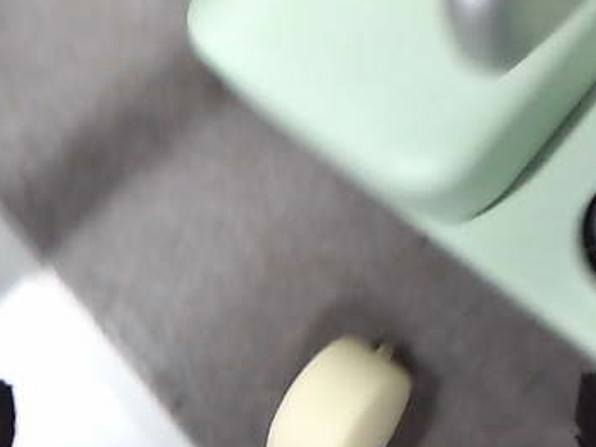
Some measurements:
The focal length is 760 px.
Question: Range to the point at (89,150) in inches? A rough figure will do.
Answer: 18 inches

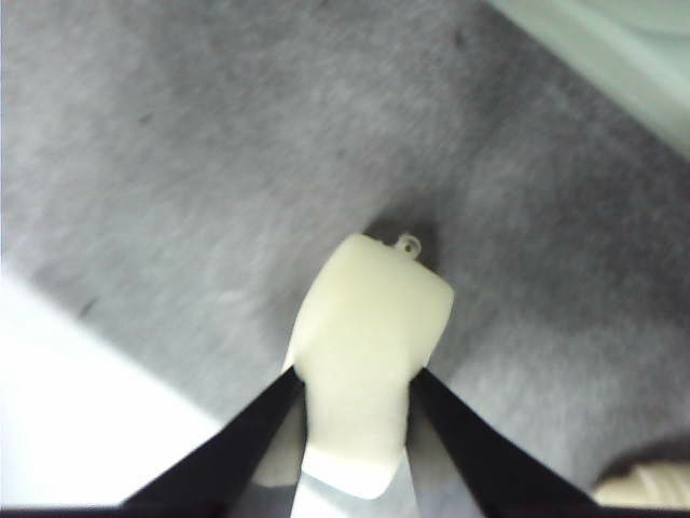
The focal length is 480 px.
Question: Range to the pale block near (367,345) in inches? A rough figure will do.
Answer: 4 inches

